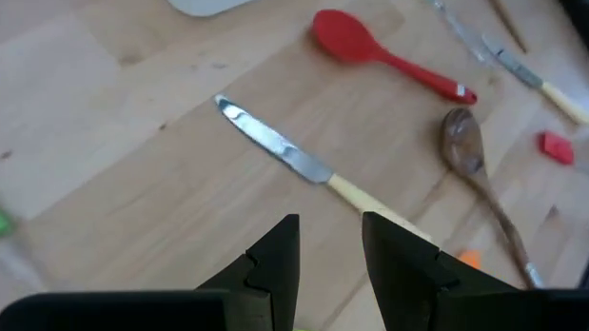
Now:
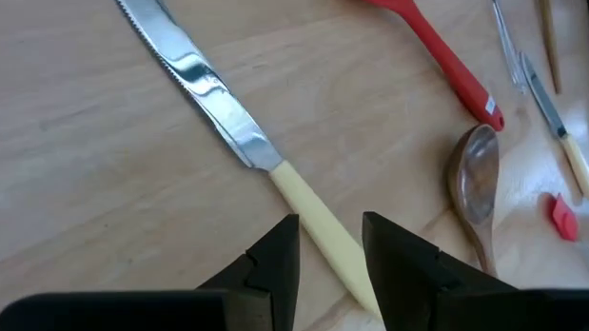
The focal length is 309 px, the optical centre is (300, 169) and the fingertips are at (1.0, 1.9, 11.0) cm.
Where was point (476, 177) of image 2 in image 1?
[464, 142]
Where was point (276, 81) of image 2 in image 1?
[315, 129]
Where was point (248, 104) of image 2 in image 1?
[305, 147]
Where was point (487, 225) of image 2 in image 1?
[483, 173]
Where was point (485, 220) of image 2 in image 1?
[479, 169]
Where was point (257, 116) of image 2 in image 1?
[311, 152]
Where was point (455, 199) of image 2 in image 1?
[451, 163]
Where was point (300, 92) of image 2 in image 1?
[330, 130]
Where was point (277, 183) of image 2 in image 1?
[333, 187]
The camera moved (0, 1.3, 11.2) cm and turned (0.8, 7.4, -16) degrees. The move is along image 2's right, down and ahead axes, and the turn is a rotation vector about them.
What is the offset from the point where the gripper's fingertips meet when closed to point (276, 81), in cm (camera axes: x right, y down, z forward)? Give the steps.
Match in image 1: (315, 129)
Lens distortion: small
Without the rotation = (315, 129) rotated by (-0.8, -7.4, 16) degrees = (285, 133)
Shift in y = 133 - 81 = 52 px
Pixels from centre = 133 - 169 = -36 px
Depth = (focal length × move down - pixels from centre × move ahead) / shift = (309 × 1.3 - (-36) × 11.2) / 52 = (401.7 - (-403.2)) / 52 = 804.9 / 52 = 15.5 cm
Right of the camera = (x - centre x) × depth / focal length = (276 - 300) × 15.5 / 309 = -1.2 cm
Down from the camera = (y - centre y) × depth / focal length = (81 - 169) × 15.5 / 309 = -4.4 cm
Offset = (right, down, depth) - fingertips = (-1.2, -4.4, 15.5) - (1.0, 1.9, 11.0) = (-2.2, -6.3, 4.5) cm
Would the fingertips close on that exact spot? no
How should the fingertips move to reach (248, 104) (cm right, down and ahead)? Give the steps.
Match in image 1: (305, 147)
Lens distortion: small
Without the rotation = (305, 147) rotated by (-0.8, -7.4, 16) degrees = (271, 148)
Shift in y = 148 - 104 = 44 px
Pixels from centre = 148 - 169 = -21 px
Depth = (focal length × move down - pixels from centre × move ahead) / shift = (309 × 1.3 - (-21) × 11.2) / 44 = (401.7 - (-235.2)) / 44 = 636.9 / 44 = 14.5 cm
Right of the camera = (x - centre x) × depth / focal length = (248 - 300) × 14.5 / 309 = -2.4 cm
Down from the camera = (y - centre y) × depth / focal length = (104 - 169) × 14.5 / 309 = -3.1 cm
Offset = (right, down, depth) - fingertips = (-2.4, -3.1, 14.5) - (1.0, 1.9, 11.0) = (-3.4, -5.0, 3.5) cm
Would the fingertips close on that exact spot? no
